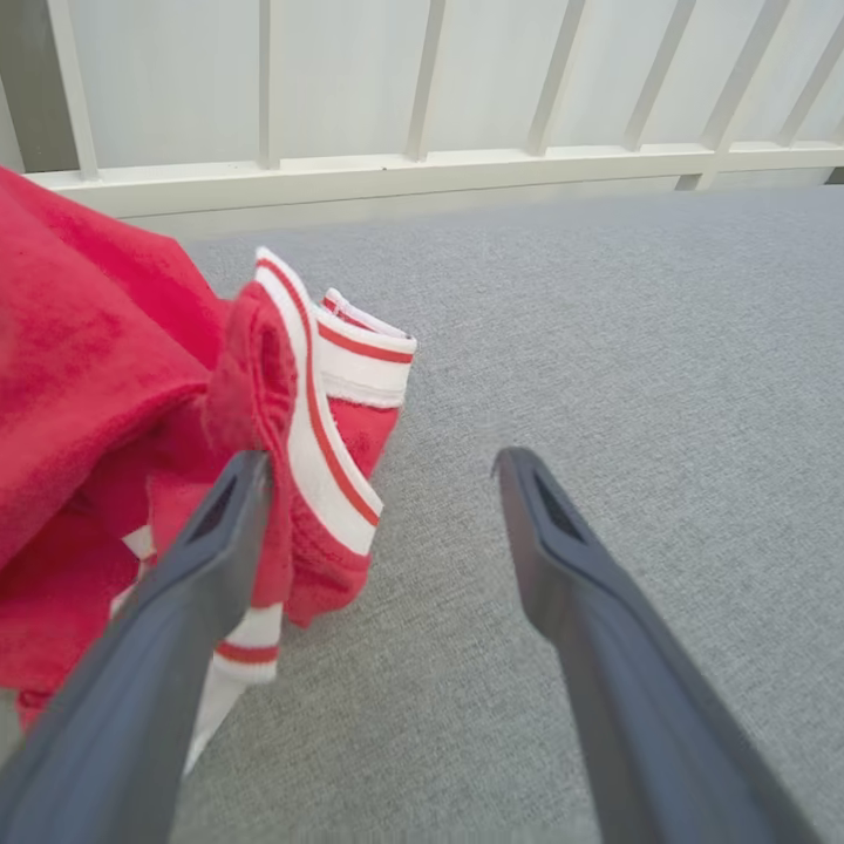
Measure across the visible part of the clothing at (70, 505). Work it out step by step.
Real size ≈ 13.8 cm
Endpoints: (10, 690), (159, 234)
Size in the image = sqrt((159 - 10)^2 + (690 - 234)^2) = 480 px
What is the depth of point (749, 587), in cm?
19.3
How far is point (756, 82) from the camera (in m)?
0.83
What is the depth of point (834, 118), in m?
1.01
